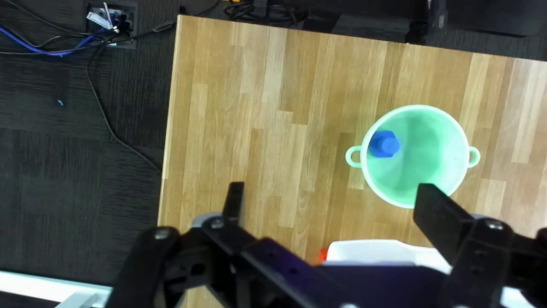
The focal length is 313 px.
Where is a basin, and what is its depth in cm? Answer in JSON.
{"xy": [427, 158], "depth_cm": 52.1}
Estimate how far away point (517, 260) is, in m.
0.112
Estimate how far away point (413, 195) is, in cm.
51.4
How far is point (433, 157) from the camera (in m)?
0.518
